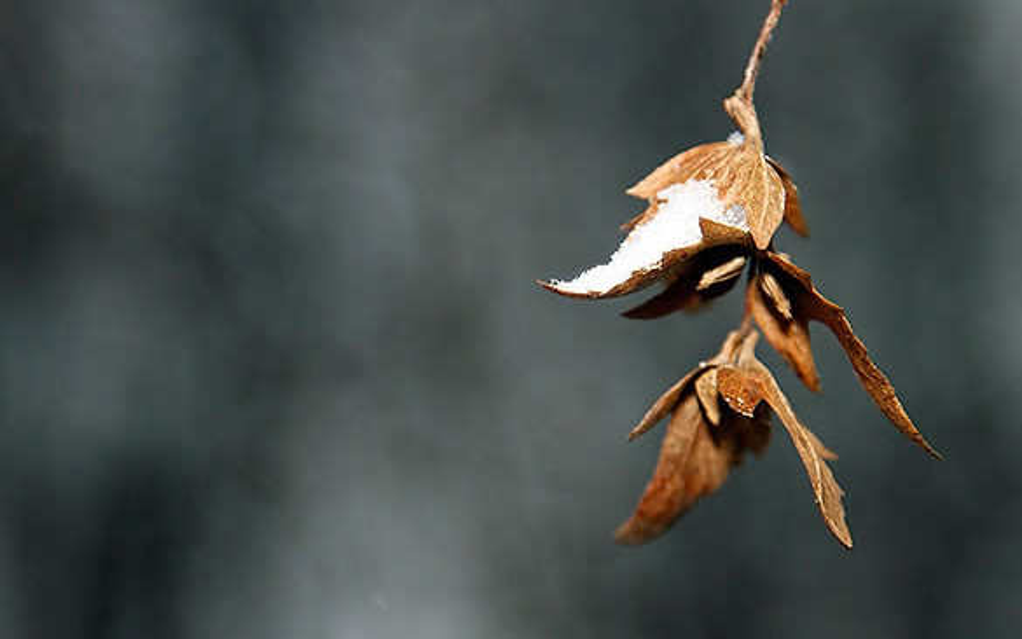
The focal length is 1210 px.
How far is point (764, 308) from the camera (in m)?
0.100
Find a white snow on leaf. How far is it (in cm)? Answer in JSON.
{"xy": [659, 236], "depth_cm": 9.7}
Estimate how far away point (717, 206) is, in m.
0.095
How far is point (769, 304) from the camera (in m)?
0.099
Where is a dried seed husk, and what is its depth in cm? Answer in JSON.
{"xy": [851, 350], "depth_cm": 9.0}
